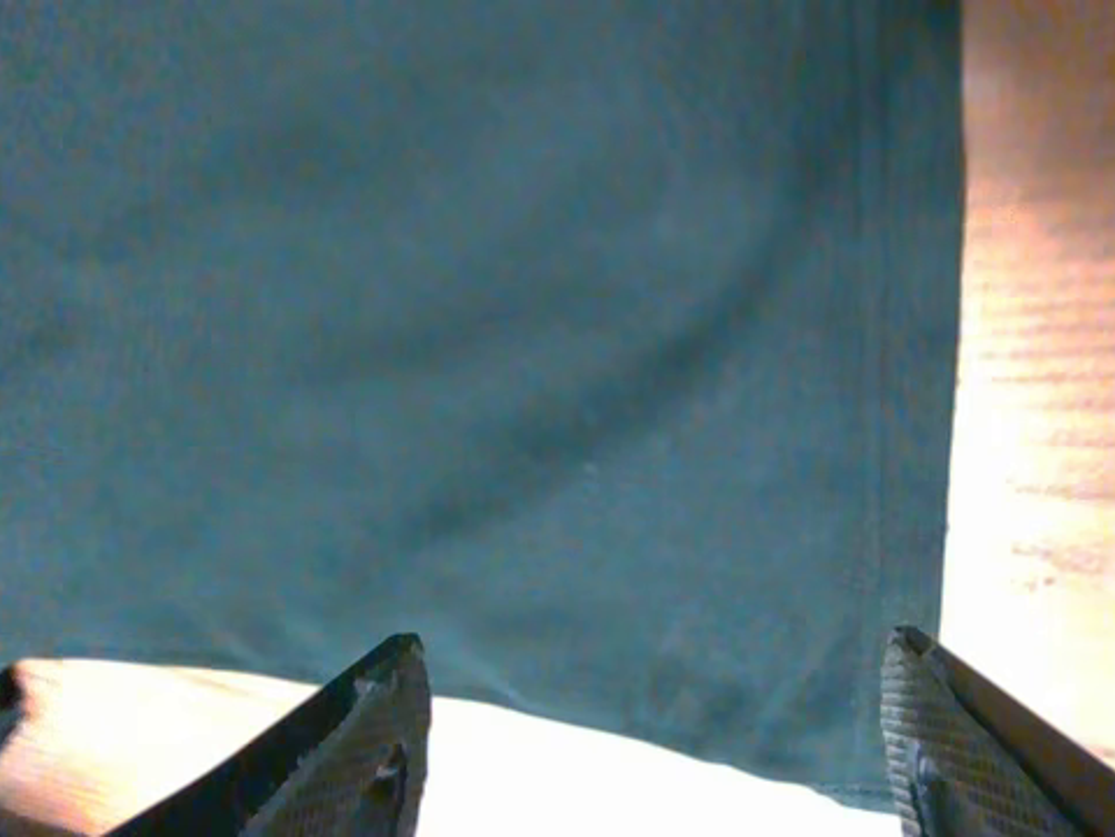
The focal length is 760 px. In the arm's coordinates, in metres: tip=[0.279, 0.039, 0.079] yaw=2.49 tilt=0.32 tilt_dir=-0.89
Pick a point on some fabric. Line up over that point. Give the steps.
Fabric: pixel (437, 291)
Going straight down, the gripper lands at: (775, 430)
Offset right in the image ≈ -0.090 m
Offset up in the image ≈ 0.028 m
Image right, in the arm's axes = (cos(yaw), sin(yaw)) = (cos(2.49), sin(2.49)) = (-0.795, 0.606)
Image up, in the arm's axes = (-sin(yaw), cos(yaw)) = (-0.606, -0.795)
Move = offset right * image right + offset up * image up = -0.090 * (-0.795, 0.606) + 0.028 * (-0.606, -0.795) = (0.055, -0.077) m
Goal = tip + move = (0.279, 0.039) + (0.055, -0.077) = (0.334, -0.038) m
Distance to move = sqrt(0.055^2 + (-0.077)^2) = 0.095 m
Lined up already (within 0.02 m)? 0.095 >= 0.02, so no
